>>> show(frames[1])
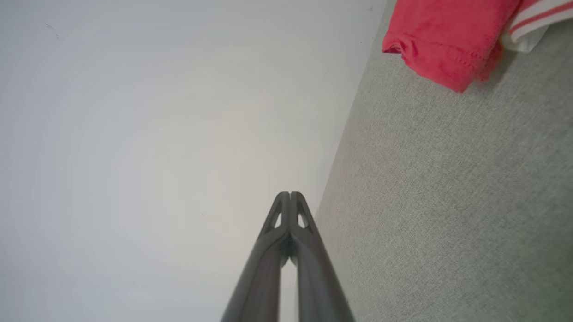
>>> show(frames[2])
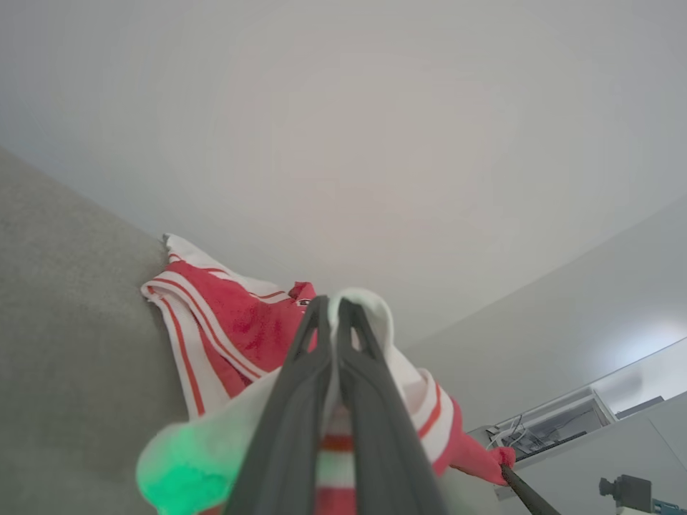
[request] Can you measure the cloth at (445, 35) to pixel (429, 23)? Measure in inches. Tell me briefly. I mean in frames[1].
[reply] Close to 0.8 in.
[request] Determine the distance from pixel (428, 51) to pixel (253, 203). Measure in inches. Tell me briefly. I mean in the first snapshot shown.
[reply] My estimate is 26.5 in.
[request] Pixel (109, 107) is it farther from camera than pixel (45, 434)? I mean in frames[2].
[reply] yes
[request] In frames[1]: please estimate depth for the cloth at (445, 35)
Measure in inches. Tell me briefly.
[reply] Around 5.3 in.
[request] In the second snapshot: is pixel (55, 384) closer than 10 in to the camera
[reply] yes
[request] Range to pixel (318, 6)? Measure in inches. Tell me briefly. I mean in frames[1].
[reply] 18.9 in or so.
